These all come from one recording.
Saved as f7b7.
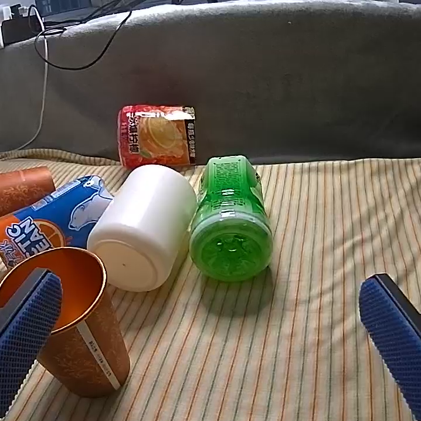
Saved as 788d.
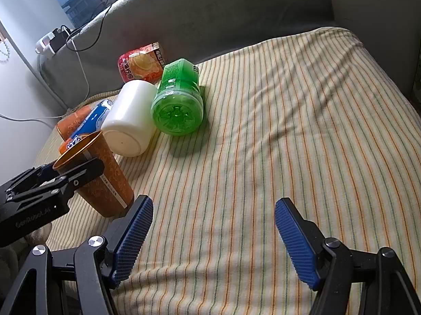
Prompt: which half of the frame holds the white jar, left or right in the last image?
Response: left

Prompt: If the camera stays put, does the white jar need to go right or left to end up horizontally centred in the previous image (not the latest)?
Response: right

